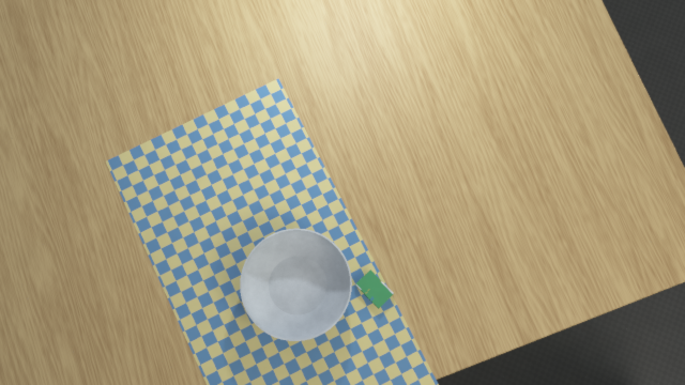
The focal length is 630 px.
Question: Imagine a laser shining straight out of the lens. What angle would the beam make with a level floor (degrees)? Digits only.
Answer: 79

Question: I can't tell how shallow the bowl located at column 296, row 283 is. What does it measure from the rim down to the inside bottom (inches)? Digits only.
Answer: 1.6

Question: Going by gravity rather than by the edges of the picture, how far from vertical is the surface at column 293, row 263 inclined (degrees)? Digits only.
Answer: 90

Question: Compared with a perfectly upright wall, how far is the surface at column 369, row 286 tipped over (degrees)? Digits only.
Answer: 90

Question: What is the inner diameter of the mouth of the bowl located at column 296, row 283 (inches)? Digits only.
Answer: 6.6

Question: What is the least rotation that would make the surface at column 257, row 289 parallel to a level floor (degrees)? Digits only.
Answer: 34

